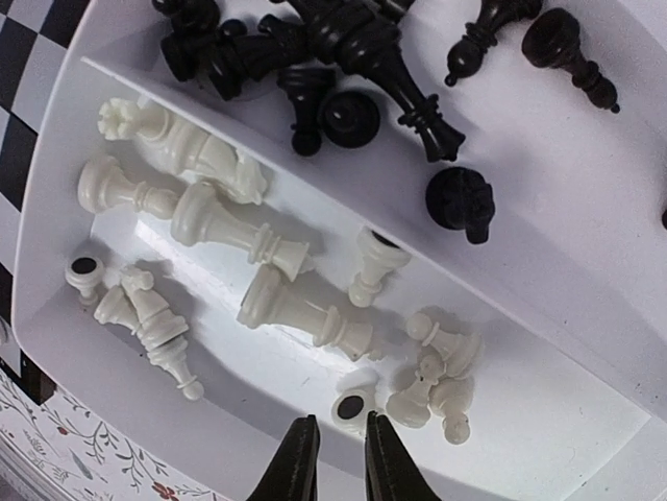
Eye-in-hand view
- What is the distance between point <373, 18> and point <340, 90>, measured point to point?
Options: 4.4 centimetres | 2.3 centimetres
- 2.3 centimetres
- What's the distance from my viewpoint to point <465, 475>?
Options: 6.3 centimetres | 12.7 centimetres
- 12.7 centimetres
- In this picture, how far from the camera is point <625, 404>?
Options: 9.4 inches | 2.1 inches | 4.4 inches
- 4.4 inches
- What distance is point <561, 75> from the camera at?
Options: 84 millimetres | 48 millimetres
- 84 millimetres
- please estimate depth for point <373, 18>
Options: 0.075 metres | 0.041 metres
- 0.075 metres
